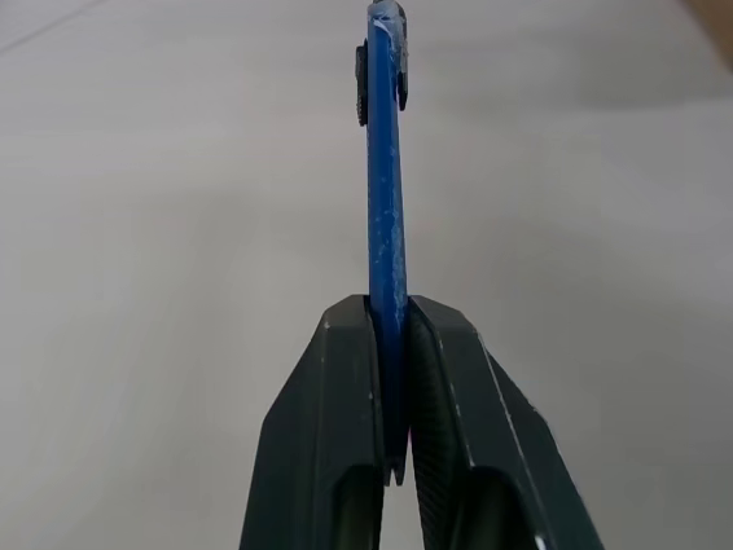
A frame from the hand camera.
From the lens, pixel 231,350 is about 14.7 centimeters away.
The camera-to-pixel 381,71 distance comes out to 11.0 centimeters.
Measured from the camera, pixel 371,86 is 11.0 centimeters away.
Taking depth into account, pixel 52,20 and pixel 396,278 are 28.2 centimeters apart.
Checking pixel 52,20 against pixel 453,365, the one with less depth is pixel 453,365.
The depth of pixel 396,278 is 8.8 centimeters.
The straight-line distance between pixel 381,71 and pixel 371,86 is 0.4 centimeters.
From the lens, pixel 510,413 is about 6.4 centimeters away.
